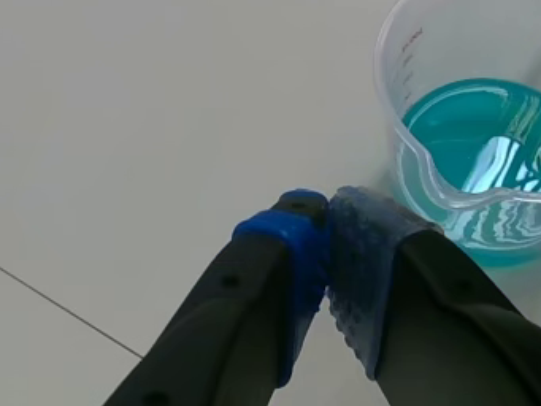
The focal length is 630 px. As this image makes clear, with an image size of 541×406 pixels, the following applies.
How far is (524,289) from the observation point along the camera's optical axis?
0.25 m

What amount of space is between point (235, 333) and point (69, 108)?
261 mm

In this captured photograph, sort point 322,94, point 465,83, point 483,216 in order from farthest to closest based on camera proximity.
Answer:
point 322,94, point 465,83, point 483,216

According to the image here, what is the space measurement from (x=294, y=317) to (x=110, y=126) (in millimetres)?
223

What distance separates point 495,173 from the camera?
250 millimetres

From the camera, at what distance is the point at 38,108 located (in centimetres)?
31.3

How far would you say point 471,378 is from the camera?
0.250 feet

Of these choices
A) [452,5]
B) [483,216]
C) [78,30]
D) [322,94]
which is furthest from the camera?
[78,30]

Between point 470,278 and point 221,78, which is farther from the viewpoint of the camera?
point 221,78

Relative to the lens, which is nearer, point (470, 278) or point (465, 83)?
point (470, 278)

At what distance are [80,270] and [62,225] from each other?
24 mm

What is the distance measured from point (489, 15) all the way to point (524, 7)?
0.01 m

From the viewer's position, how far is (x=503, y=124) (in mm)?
256

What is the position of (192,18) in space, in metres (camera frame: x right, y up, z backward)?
(-0.041, 0.098, -0.329)

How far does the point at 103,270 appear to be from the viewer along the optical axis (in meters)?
0.27

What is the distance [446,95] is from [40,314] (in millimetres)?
195

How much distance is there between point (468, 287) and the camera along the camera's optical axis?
84mm

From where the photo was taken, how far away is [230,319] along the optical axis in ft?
0.26

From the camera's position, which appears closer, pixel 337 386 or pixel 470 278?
pixel 470 278

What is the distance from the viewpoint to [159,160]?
0.961ft

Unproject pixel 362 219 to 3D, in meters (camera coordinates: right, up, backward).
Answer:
(0.015, -0.003, -0.100)

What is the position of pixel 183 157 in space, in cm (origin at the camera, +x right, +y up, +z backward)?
(-4.1, 2.1, -29.2)

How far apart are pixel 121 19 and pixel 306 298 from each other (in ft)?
0.88
